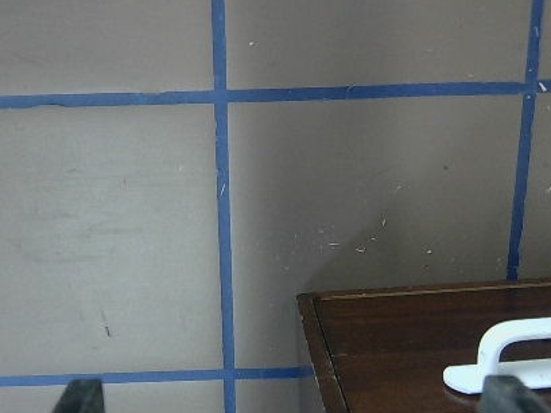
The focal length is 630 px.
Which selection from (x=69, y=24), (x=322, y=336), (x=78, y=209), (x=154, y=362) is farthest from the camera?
(x=154, y=362)

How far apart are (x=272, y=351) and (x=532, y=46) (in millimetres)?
319

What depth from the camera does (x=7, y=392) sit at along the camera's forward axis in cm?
53.1

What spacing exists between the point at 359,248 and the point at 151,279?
0.173 meters

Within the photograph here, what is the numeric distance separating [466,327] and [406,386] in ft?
0.323

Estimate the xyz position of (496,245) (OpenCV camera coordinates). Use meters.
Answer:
(0.181, 0.032, 0.525)

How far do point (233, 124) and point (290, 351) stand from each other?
0.199 m

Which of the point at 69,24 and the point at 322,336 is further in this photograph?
the point at 69,24

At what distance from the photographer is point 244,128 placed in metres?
0.494

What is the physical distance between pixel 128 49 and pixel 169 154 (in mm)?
84

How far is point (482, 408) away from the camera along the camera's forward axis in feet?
0.468

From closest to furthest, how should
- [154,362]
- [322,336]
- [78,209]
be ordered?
1. [322,336]
2. [78,209]
3. [154,362]

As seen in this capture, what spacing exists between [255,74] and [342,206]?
4.94 inches

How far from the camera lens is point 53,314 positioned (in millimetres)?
518

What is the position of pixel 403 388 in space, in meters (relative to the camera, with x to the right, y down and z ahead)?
(0.075, 0.107, 0.371)

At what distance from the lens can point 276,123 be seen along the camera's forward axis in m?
0.494

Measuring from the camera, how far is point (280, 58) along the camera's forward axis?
1.587ft

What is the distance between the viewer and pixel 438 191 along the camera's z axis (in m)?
0.513

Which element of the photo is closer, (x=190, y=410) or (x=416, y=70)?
(x=416, y=70)

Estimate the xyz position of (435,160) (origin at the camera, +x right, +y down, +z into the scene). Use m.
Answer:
(0.127, -0.036, 0.507)

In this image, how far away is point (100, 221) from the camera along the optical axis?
50.3 cm

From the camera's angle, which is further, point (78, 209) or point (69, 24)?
point (78, 209)

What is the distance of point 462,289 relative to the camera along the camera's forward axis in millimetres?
519
